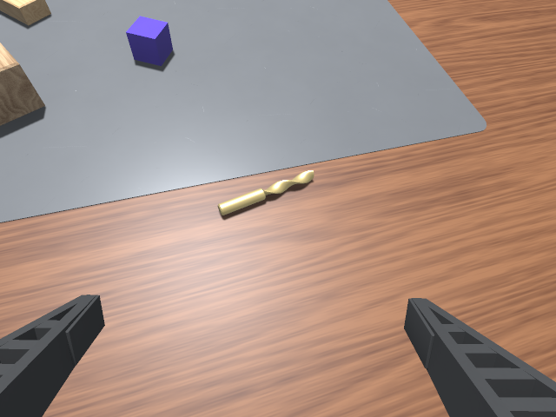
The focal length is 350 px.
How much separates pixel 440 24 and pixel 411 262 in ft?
1.10

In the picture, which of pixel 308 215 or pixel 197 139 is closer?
pixel 308 215

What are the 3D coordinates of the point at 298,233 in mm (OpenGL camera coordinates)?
(15, -19, -262)

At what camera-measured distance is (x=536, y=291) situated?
0.25m

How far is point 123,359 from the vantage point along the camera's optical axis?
0.21m

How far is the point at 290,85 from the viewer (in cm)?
34.7

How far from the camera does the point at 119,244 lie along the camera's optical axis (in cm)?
24.5

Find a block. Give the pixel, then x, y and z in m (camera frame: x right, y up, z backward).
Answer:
[149,40], at (-0.119, 0.157, -0.325)

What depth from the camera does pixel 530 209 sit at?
0.29 meters

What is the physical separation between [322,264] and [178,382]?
4.68 inches

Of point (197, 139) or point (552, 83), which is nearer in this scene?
point (197, 139)

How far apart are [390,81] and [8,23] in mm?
403

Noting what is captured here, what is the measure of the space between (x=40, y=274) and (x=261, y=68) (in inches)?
10.50

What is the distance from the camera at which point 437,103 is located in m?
0.35

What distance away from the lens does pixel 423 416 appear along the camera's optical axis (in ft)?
0.67

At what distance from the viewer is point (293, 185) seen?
0.933 ft

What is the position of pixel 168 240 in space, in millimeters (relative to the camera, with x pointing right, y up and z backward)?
(-79, -23, -250)
